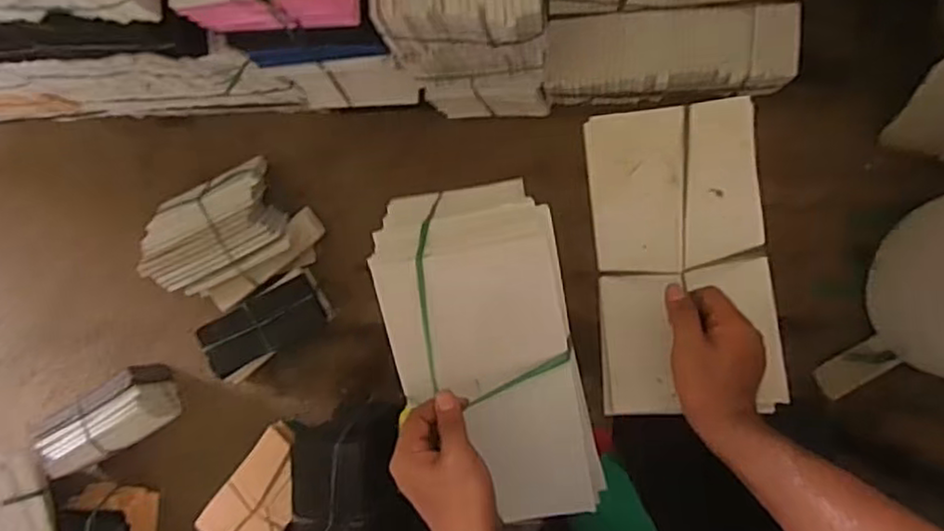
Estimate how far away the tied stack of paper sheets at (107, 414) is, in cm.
150.3
